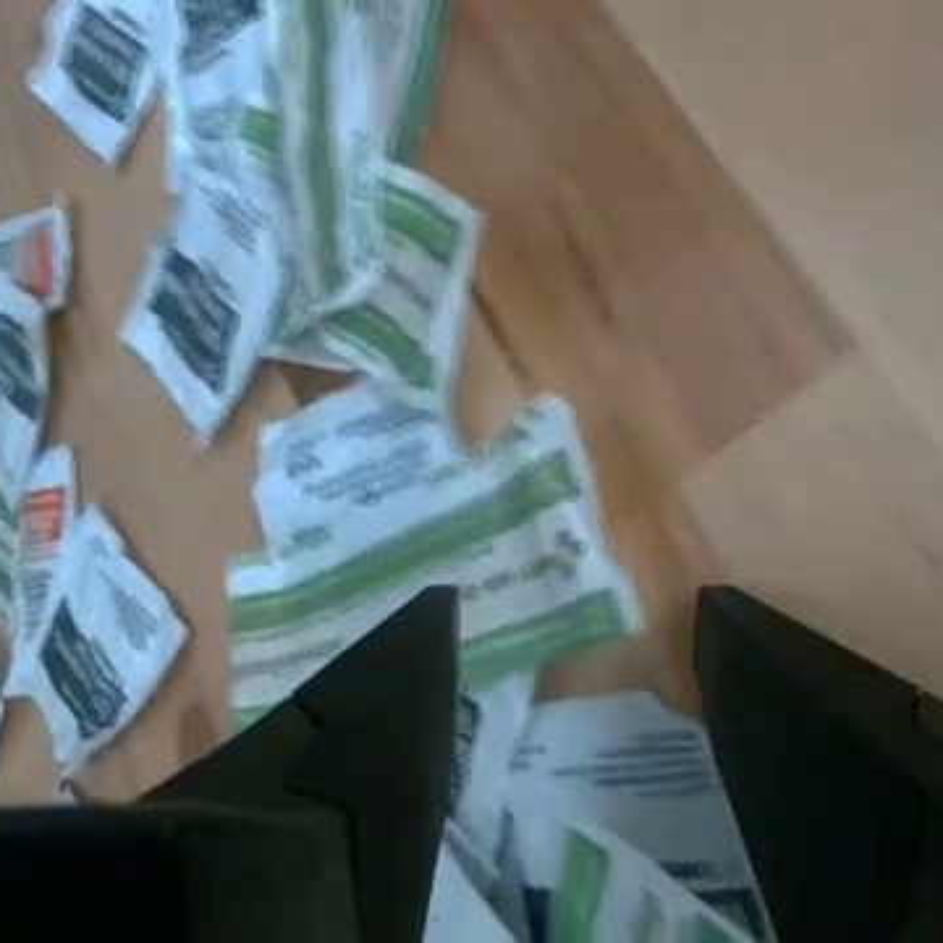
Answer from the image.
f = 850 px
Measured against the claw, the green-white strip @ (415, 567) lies left.
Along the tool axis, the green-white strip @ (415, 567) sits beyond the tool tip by 0.03 m.
